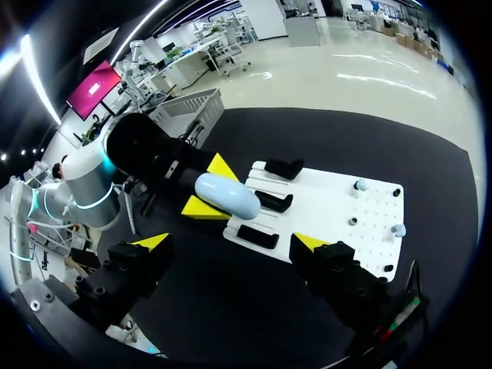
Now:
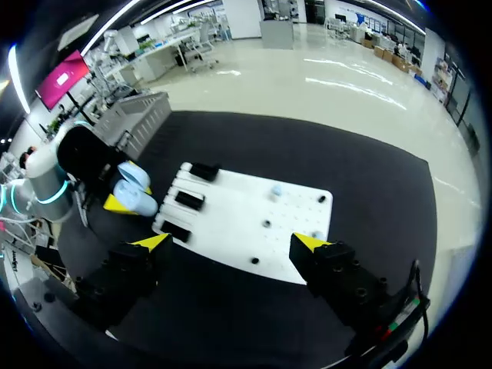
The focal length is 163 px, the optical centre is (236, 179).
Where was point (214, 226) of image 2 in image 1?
[298, 228]
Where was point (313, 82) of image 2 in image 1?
[346, 78]
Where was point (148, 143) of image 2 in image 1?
[204, 143]
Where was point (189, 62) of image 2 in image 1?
[221, 66]
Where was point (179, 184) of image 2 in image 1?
[254, 185]
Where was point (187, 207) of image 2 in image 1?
[267, 209]
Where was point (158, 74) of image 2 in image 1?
[191, 80]
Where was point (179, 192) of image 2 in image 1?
[257, 193]
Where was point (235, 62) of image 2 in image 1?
[267, 63]
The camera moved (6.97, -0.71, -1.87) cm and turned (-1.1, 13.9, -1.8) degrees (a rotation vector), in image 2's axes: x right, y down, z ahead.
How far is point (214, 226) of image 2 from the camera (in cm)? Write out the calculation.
Match in image 1: (298, 228)
Lens distortion: too large to triangulate
Estimated depth: about 25.7 cm
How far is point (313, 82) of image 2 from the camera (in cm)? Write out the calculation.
Match in image 1: (346, 78)
Lens distortion: too large to triangulate
Estimated depth: about 169.8 cm
